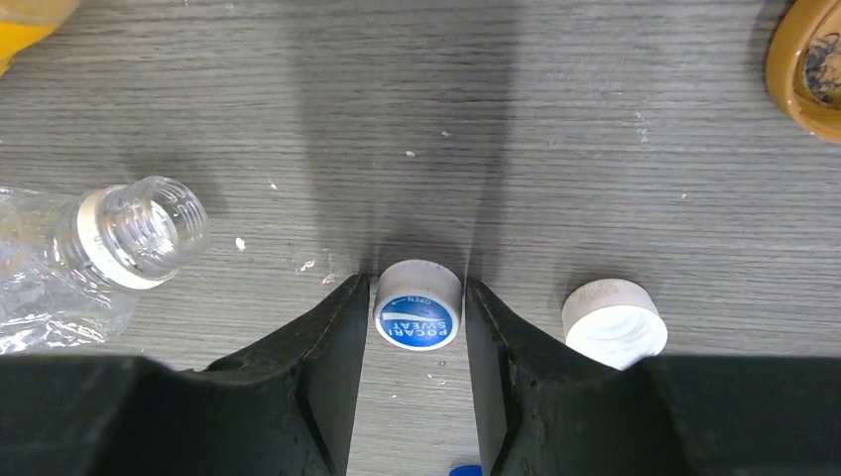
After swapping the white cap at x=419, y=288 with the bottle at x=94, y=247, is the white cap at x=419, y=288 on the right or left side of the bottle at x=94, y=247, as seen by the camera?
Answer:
Left
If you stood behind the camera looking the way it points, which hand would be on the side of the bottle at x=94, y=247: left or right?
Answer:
Left
